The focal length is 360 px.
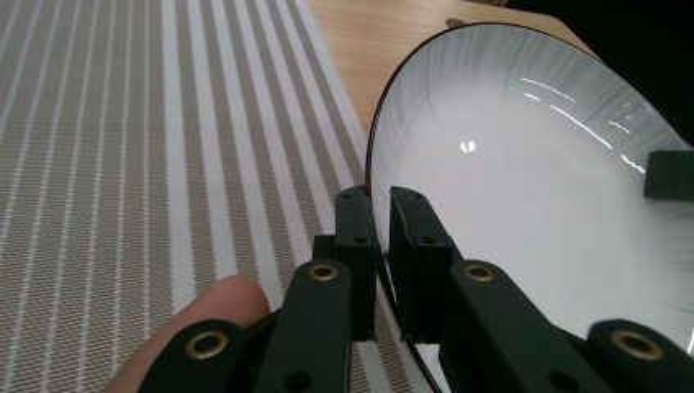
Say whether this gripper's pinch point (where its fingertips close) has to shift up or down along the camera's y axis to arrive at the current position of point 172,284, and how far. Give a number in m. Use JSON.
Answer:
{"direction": "down", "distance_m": 0.039}

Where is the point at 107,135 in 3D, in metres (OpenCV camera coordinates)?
(-0.156, -0.040, 0.229)

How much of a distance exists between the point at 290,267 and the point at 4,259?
5.51 inches

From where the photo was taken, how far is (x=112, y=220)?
0.650 ft

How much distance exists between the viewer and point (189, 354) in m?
0.05

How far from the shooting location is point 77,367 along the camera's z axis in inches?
6.16

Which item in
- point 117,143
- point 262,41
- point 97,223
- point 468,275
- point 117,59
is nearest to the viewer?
point 468,275

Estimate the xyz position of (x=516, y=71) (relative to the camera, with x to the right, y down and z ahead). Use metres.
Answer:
(0.091, -0.067, 0.190)

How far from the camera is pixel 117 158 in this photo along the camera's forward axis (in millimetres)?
221

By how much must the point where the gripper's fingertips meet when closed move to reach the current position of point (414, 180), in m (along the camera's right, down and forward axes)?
(0.020, -0.014, 0.044)

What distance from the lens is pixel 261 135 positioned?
266mm

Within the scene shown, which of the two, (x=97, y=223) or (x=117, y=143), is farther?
(x=117, y=143)

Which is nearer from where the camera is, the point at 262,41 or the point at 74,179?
the point at 74,179

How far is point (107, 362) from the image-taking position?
160 mm

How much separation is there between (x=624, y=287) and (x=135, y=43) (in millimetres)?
363

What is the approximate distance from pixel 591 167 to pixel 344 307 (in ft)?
0.60

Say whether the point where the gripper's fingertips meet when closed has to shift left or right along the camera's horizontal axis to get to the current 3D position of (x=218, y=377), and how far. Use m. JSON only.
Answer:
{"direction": "left", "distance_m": 0.028}

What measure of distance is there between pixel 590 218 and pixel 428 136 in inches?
3.71

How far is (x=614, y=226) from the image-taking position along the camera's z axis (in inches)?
6.92

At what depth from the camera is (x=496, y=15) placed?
0.55 meters

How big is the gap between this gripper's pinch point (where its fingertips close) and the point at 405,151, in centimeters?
5.4

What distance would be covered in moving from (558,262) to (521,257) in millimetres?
19

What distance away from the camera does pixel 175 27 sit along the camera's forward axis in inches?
12.27

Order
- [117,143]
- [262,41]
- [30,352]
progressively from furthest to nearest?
[262,41] → [117,143] → [30,352]

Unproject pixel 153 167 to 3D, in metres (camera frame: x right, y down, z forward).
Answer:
(-0.123, -0.018, 0.225)

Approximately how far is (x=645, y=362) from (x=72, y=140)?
28.0 centimetres

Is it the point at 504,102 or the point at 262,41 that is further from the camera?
the point at 262,41
